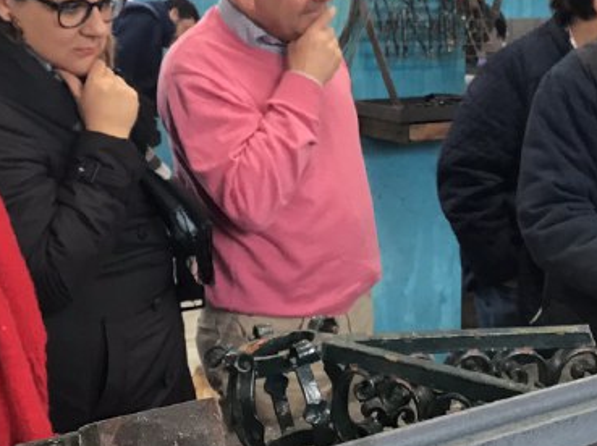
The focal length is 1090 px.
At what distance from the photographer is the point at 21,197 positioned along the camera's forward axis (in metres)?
1.25

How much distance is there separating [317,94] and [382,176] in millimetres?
1777

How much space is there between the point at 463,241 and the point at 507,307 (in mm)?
152

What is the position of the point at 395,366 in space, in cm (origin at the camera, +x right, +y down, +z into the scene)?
(9, 13, 101)

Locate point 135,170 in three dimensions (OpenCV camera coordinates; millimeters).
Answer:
(-193, -63, 1297)

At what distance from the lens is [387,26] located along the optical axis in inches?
128

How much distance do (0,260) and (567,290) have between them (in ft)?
2.48

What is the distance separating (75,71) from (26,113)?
0.08 m

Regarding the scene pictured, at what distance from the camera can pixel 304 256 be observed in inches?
64.2

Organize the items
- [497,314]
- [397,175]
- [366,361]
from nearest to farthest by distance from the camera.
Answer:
[366,361], [497,314], [397,175]

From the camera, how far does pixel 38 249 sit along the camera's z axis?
1.23 meters

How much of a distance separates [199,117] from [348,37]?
5.89ft

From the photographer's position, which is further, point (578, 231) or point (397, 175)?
point (397, 175)

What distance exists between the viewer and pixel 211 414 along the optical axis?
62 cm

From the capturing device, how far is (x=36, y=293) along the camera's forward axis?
4.09ft

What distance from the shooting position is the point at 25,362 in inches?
44.0

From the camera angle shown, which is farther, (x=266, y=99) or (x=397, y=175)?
(x=397, y=175)

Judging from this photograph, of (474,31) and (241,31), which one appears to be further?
(474,31)

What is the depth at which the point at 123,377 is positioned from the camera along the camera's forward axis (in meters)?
1.34

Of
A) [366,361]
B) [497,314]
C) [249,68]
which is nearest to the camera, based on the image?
[366,361]

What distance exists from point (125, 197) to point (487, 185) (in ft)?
2.85

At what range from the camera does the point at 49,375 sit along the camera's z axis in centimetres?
132

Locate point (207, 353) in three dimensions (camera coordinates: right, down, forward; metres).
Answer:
(-0.12, 0.17, 1.47)
